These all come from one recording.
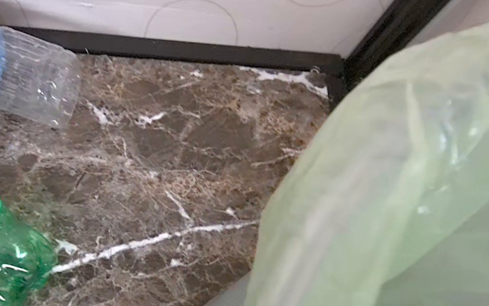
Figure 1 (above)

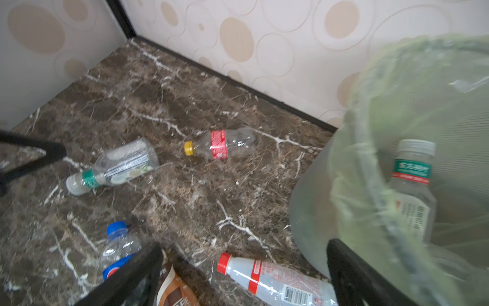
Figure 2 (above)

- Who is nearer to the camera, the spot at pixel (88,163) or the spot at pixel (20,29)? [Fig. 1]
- the spot at pixel (88,163)
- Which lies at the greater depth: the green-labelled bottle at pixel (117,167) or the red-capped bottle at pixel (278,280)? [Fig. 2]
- the green-labelled bottle
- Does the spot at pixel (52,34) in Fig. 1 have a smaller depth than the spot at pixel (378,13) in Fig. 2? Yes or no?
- no
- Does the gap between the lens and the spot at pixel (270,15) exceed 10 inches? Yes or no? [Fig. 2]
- yes
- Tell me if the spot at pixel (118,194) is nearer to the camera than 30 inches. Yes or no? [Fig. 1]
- yes
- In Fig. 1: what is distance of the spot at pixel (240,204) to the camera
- 15.2 inches
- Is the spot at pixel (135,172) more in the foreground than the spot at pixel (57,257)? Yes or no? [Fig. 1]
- no
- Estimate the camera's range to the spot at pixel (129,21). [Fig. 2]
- 23.3 inches
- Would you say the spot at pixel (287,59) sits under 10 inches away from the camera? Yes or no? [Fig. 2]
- no
